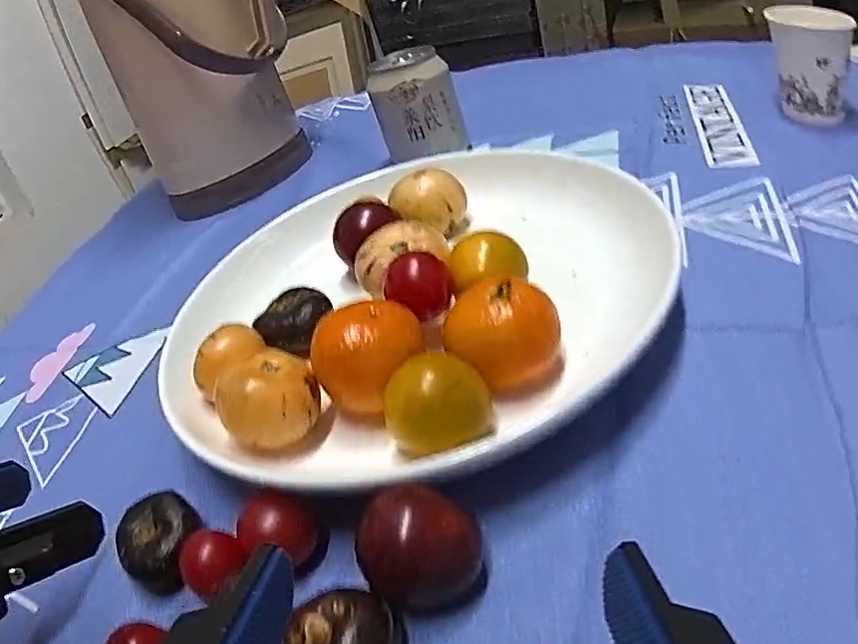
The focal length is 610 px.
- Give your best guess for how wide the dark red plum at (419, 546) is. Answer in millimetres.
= 43
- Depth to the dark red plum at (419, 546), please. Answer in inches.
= 7.0
